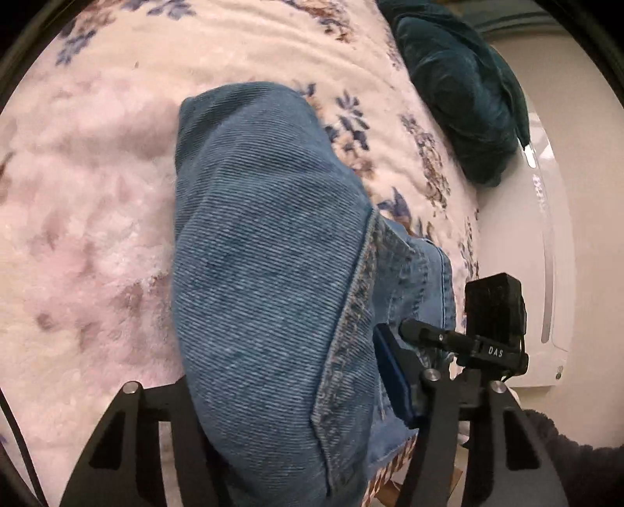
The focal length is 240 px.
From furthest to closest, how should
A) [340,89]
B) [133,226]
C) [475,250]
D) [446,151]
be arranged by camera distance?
[475,250] > [446,151] > [340,89] > [133,226]

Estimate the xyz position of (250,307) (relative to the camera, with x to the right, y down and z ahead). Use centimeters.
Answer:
(-1.7, 1.2, 6.4)

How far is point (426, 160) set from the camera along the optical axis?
1.277 feet

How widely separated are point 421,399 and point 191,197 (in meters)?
0.11

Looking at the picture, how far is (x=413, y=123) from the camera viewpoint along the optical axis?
0.37m

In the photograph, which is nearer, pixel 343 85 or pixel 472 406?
pixel 472 406

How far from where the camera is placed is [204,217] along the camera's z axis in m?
0.07

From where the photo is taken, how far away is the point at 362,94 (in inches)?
10.37

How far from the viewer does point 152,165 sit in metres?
0.11

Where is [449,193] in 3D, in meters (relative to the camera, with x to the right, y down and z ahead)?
(0.320, -0.167, 0.482)

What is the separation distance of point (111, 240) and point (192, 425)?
10.5 cm

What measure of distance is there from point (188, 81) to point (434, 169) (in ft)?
1.50

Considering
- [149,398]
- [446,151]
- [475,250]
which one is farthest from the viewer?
[475,250]

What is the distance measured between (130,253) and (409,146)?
402mm

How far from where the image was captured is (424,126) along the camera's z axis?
0.42 metres

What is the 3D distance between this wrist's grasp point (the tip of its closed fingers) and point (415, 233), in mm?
252

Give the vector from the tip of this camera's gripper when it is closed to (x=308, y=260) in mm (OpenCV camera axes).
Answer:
(-1, -36, -57)

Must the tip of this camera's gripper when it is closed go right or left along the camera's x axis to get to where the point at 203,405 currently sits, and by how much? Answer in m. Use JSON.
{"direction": "left", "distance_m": 0.031}

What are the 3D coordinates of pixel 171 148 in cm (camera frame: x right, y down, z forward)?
(-8.9, -7.2, 11.7)

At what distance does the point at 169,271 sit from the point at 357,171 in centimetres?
20.5

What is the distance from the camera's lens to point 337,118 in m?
0.23

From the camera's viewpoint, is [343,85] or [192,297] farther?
[343,85]

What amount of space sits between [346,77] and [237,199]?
294 millimetres

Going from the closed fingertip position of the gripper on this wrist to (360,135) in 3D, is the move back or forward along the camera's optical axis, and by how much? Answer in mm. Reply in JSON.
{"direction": "forward", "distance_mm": 120}

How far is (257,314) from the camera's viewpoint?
0.211 ft

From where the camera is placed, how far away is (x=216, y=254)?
66 millimetres

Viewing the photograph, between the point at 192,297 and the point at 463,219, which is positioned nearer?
the point at 192,297
